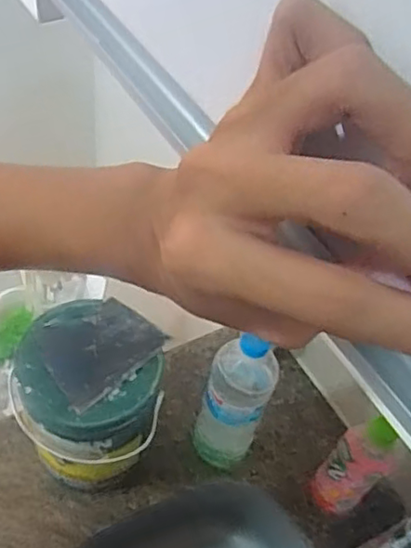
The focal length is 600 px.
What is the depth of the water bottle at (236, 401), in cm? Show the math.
Endpoints: (259, 337), (206, 463)
Physical span: about 17.7 cm
Apparent span = sqrt((259 - 206)^2 + (463 - 337)^2) = 137 px
Distance from the camera = focal length * physical span / apparent span = 600 * 17.7 / 137 = 77.5 cm
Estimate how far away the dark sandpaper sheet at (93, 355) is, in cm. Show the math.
Endpoints: (68, 405), (167, 335)
Physical span: about 15.0 cm
Apparent span = sqrt((167 - 68)^2 + (405 - 335)^2) = 121 px
Distance from the camera = focal length * physical span / apparent span = 600 * 15.0 / 121 = 74.4 cm
